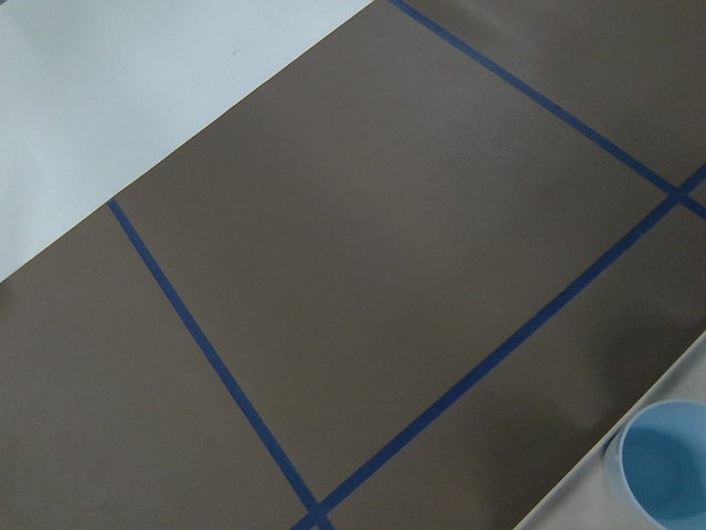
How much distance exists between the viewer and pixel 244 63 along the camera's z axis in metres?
0.748

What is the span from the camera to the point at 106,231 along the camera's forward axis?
547 millimetres

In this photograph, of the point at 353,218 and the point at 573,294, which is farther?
the point at 353,218

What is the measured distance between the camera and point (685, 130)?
0.460 meters

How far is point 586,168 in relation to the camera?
0.465 meters

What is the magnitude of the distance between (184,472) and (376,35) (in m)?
0.489

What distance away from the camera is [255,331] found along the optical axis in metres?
0.466

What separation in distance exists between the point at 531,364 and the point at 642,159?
0.707 ft

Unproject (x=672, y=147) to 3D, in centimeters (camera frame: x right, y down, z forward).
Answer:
(28.4, -10.8, 45.6)

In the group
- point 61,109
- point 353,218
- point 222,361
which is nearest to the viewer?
point 222,361

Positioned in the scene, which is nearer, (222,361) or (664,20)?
(222,361)

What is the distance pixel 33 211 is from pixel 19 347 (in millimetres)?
280

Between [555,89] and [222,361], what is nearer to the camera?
[222,361]

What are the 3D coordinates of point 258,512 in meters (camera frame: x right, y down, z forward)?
(-0.075, 0.192, 0.403)

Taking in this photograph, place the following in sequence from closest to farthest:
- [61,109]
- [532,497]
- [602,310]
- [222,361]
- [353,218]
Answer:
[532,497] → [602,310] → [222,361] → [353,218] → [61,109]

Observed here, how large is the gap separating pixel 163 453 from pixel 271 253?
0.200m

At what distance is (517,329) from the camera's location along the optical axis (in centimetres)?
42.0

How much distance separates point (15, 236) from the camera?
700 mm

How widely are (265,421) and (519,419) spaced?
0.205 meters

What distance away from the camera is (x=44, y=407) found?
1.567 ft

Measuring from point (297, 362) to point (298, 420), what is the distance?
0.048m

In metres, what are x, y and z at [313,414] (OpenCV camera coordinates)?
(-0.033, 0.121, 0.425)

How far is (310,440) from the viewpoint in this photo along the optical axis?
1.370 feet
